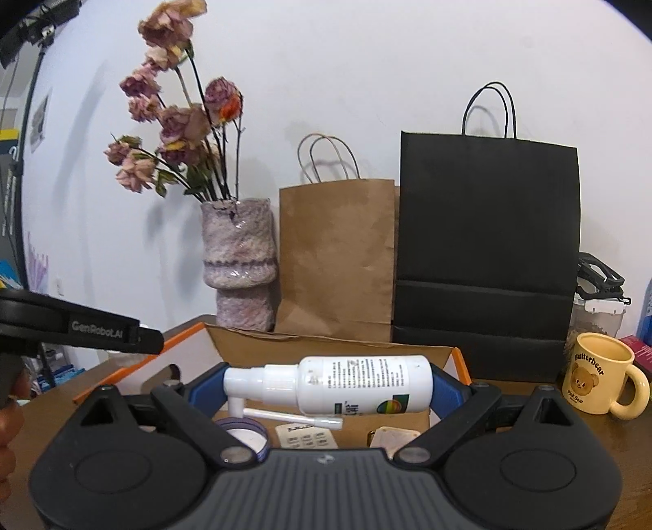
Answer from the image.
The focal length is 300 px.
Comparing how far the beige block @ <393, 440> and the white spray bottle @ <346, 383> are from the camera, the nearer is the white spray bottle.
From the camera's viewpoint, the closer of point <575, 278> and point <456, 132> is point <575, 278>.
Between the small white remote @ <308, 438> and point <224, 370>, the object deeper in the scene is the small white remote @ <308, 438>.
